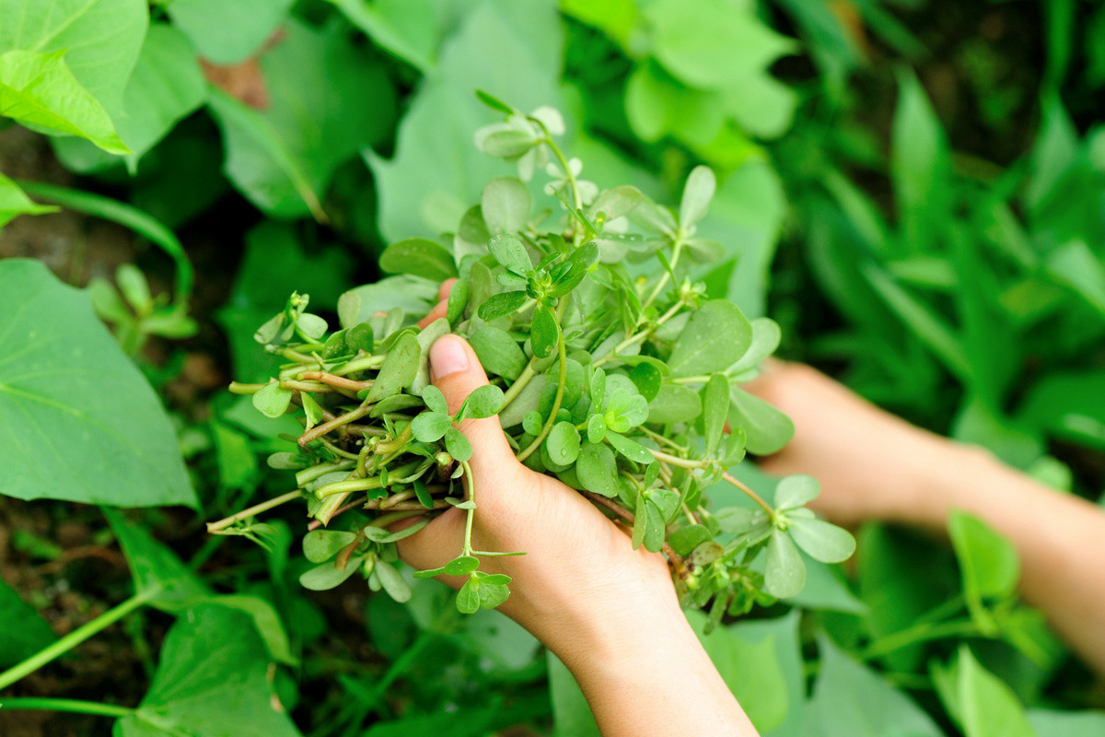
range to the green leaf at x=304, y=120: 511 millimetres
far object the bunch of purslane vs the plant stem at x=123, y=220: the plant stem
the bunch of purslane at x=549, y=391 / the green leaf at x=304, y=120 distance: 291 millimetres
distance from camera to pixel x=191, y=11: 409 millimetres
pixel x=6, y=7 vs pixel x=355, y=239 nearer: pixel x=6, y=7
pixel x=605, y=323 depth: 331 millimetres
